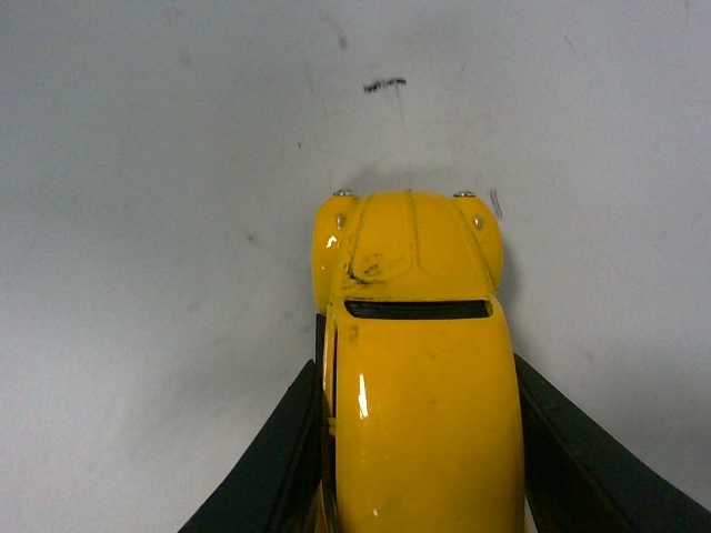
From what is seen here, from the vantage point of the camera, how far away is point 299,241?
125mm

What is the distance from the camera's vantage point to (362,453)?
77 mm

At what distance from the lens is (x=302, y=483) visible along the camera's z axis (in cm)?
7.4

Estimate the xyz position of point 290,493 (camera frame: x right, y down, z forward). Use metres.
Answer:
(-0.010, 0.034, 0.068)

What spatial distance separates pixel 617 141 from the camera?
0.14 m

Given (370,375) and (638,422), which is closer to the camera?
(370,375)

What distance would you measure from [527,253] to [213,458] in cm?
10.2

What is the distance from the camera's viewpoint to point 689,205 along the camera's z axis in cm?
13.9

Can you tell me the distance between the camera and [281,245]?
12.5cm

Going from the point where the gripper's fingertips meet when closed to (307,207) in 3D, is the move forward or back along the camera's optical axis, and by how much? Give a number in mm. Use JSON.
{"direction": "forward", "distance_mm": 28}

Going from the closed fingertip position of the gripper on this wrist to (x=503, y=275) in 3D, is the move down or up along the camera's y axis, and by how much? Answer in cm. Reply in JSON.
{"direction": "up", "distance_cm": 2.1}

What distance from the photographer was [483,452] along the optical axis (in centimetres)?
7.7

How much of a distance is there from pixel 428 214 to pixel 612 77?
0.335 ft

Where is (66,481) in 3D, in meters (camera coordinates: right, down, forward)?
(-0.069, 0.050, 0.105)

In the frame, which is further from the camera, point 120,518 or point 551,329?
point 551,329

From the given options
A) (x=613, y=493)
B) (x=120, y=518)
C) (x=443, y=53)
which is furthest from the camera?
(x=443, y=53)

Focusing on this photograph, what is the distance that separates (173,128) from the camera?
0.443 ft

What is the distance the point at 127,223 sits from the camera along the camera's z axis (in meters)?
0.12

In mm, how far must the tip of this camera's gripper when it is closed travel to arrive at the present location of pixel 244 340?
41

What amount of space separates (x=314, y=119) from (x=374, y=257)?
0.207 ft

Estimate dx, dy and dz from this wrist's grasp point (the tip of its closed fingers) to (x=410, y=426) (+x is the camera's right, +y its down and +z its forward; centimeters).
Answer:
(0.2, 0.5, -2.3)

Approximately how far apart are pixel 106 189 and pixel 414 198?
9.0cm

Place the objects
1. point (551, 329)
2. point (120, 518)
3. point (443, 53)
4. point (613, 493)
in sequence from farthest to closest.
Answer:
1. point (443, 53)
2. point (551, 329)
3. point (120, 518)
4. point (613, 493)

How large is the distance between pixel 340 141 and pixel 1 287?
0.10 metres

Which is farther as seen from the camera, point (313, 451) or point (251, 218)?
point (251, 218)

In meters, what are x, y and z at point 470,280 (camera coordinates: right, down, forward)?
(0.025, 0.002, 0.097)

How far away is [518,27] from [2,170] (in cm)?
17.4
